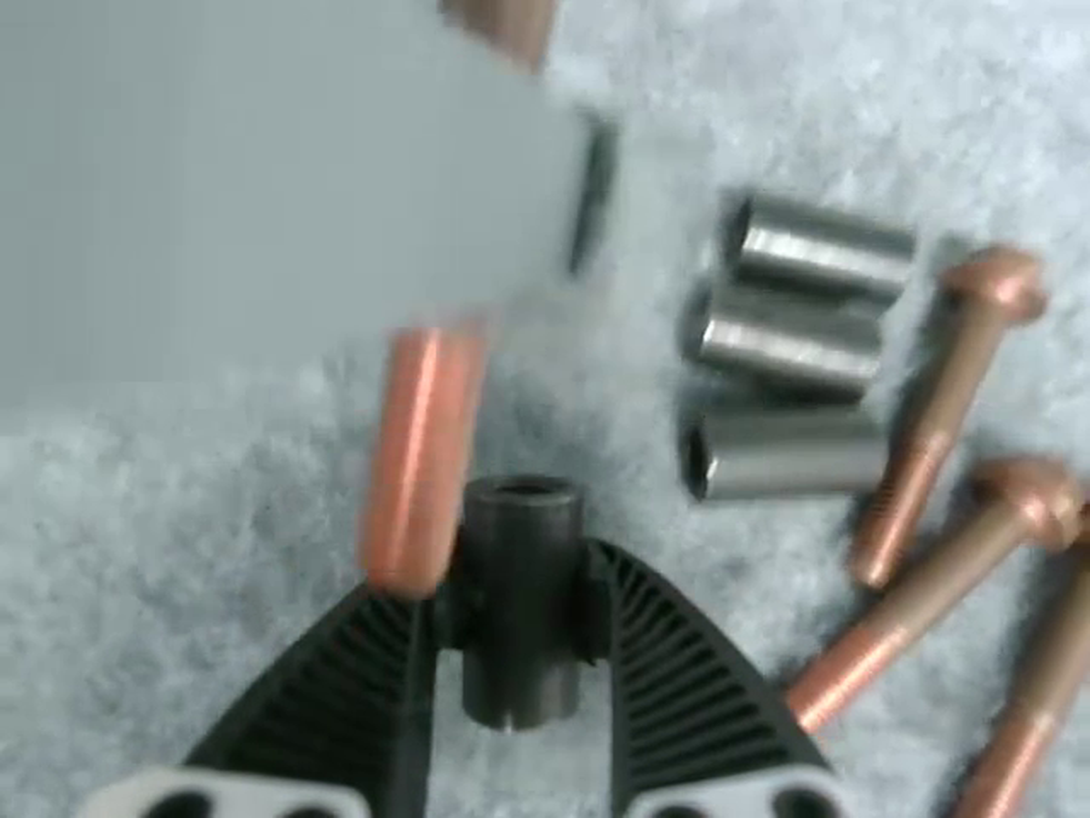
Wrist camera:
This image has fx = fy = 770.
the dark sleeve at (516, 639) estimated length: 1.5 inches
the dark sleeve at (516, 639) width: 0.9 inches
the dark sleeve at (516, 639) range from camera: 4.4 inches
